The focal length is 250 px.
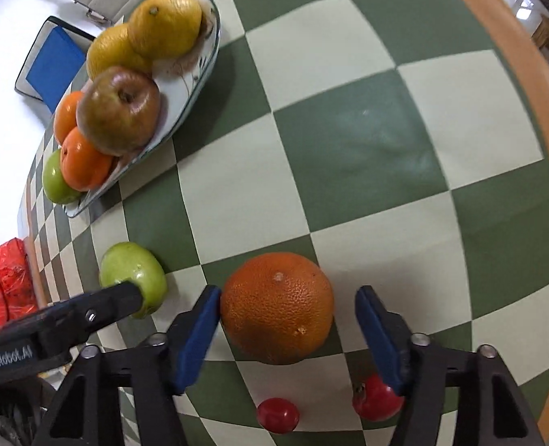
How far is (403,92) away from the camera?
110 mm

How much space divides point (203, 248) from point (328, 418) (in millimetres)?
152

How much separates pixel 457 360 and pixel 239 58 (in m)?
0.204

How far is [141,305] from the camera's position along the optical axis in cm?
12.3

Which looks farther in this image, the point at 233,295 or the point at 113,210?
the point at 113,210

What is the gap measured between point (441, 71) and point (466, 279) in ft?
0.387

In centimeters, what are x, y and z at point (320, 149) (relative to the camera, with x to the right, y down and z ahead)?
(2.5, -4.0, 13.1)

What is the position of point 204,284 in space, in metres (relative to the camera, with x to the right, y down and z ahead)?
(-0.049, 0.043, 0.166)

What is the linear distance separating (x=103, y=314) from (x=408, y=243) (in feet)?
0.517

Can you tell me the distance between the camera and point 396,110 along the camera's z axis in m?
0.113

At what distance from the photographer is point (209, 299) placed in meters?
0.102

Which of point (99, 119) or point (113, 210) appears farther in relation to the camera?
point (113, 210)

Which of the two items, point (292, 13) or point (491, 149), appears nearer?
point (491, 149)

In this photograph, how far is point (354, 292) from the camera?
128mm

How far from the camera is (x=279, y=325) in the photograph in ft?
0.297

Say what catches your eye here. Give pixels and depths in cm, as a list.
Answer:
- checkered table (371, 144): 12.0 cm
- orange (277, 308): 9.2 cm

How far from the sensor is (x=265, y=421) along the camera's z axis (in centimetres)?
13.0

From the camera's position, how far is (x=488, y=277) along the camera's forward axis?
0.316 feet
